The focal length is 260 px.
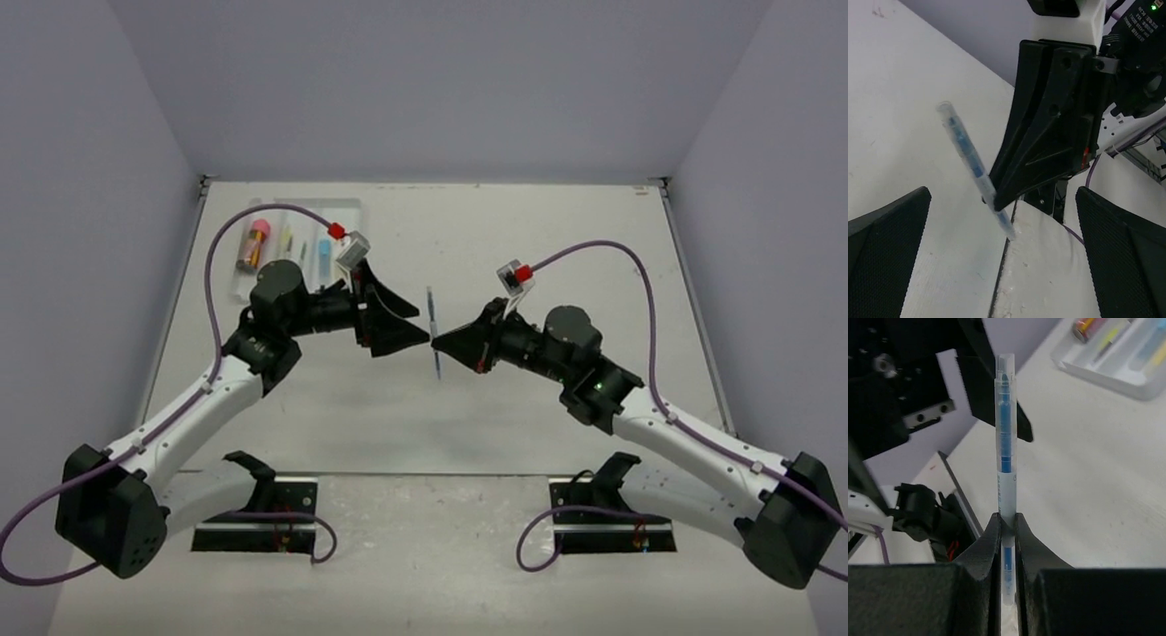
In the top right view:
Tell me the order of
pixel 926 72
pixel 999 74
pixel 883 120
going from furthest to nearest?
pixel 999 74 → pixel 926 72 → pixel 883 120

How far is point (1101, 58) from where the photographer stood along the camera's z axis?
0.575 ft

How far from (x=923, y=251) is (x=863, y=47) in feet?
1.328

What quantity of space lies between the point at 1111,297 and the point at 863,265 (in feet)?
0.295

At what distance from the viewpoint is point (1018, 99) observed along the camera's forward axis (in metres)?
0.195

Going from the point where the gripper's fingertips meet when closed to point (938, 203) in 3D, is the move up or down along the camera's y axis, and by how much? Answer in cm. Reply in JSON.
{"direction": "down", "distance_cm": 4.7}

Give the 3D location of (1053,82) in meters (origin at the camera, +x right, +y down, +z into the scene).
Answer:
(0.032, -0.053, 0.178)

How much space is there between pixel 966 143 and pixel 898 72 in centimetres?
46.4

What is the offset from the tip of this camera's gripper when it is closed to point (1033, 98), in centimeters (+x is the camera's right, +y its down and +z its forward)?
(2.4, -7.0, 4.2)

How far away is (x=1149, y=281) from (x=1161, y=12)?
218 mm

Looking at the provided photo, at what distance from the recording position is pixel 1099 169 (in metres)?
0.777

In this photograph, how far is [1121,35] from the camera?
22.7 centimetres

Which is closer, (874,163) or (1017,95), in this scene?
(1017,95)

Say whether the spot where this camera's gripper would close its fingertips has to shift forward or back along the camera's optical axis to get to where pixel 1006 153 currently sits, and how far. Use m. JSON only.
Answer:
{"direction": "forward", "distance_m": 0.039}

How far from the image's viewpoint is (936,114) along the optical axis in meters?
0.520

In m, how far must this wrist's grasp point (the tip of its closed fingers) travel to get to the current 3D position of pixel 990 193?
0.024

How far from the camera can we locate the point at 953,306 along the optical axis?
1.167ft

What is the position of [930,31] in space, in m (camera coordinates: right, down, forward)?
(-0.194, -0.320, 0.652)

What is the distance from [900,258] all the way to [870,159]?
1.083 ft

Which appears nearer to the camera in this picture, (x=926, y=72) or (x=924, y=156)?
(x=924, y=156)

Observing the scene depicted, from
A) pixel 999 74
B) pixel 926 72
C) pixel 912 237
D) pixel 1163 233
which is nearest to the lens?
pixel 1163 233

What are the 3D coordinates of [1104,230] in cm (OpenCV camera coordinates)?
(3.9, 2.9, 10.3)

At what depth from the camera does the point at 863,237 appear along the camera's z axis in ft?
0.282

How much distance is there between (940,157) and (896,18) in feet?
1.237

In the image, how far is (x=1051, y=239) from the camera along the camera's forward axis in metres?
0.519

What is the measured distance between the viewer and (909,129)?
0.465 metres

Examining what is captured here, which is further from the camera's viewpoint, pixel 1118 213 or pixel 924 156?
pixel 924 156
